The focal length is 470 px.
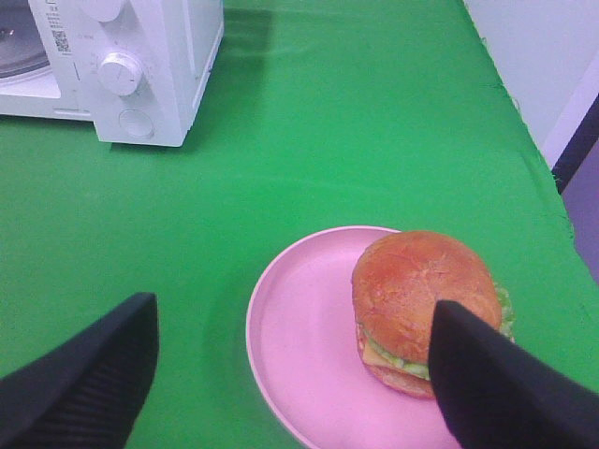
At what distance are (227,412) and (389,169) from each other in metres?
0.32

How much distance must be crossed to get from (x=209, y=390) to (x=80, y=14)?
13.45 inches

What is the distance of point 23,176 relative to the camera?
19.65 inches

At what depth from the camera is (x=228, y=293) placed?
16.25 inches

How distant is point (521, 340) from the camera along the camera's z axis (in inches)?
15.76

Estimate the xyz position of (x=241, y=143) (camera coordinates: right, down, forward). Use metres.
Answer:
(-0.070, -0.076, 0.561)

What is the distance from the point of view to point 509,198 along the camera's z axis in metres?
0.52

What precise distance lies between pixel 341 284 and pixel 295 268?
0.04 metres

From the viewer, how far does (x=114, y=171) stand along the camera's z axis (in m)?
0.51

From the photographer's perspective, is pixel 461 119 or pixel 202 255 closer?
pixel 202 255

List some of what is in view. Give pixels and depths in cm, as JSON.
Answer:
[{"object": "round pink plate", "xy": [309, 355], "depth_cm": 36.9}, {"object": "burger", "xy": [421, 298], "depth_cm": 30.8}]

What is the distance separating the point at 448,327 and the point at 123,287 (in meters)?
0.36

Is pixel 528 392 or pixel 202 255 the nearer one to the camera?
pixel 528 392

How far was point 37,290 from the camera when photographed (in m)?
0.41

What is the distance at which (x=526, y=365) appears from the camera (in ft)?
0.29

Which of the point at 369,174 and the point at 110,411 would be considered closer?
the point at 110,411

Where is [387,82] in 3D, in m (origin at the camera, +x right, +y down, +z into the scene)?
(0.126, -0.179, 0.678)

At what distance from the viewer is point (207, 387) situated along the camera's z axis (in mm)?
355
